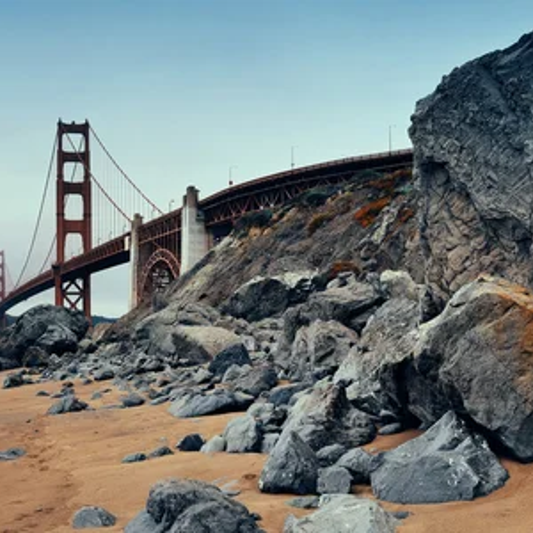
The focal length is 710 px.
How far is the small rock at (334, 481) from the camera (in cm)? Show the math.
Edges: (316, 480), (353, 480)
True size: about 30.5 cm
Size in the image = 353 - 316 = 37 px
Depth = focal length * true size / size in the image = 710 * 30.5 / 37 = 585.3 cm
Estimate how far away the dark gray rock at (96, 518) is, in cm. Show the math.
Edges: (71, 521), (116, 518)
True size: about 37.0 cm
Size in the image = sqrt((116 - 71)^2 + (521 - 518)^2) = 45 px
Depth = focal length * true size / size in the image = 710 * 37.0 / 45 = 583.8 cm
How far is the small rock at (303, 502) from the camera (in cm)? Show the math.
Edges: (287, 503), (320, 500)
True size: about 25.9 cm
Size in the image = sqrt((320 - 287)^2 + (503 - 500)^2) = 33 px
Depth = focal length * true size / size in the image = 710 * 25.9 / 33 = 557.2 cm
